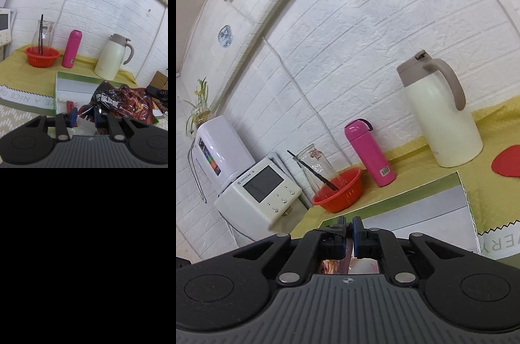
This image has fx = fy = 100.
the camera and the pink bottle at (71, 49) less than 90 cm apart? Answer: Yes
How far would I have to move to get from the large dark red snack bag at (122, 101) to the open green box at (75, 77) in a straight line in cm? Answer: 18.0 cm
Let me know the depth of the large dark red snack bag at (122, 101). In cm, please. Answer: 15.3 cm
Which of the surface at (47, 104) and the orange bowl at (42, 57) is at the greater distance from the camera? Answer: The orange bowl at (42, 57)
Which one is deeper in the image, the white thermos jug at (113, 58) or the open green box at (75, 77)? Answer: The white thermos jug
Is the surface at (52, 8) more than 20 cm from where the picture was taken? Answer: Yes
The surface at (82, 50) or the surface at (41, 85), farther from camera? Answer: The surface at (82, 50)
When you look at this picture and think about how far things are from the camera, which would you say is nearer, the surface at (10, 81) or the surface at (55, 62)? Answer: The surface at (10, 81)
